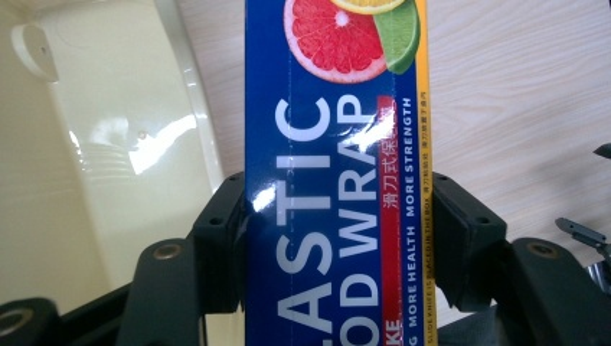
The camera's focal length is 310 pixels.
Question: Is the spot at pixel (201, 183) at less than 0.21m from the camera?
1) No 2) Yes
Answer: 1

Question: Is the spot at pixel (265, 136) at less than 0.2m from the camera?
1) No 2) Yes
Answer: 2

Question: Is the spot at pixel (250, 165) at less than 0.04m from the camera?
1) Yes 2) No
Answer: 2

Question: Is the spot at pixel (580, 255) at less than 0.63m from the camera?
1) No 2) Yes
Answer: 2

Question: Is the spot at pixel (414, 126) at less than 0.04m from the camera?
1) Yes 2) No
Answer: 2

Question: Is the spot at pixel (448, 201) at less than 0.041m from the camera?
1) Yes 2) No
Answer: 2

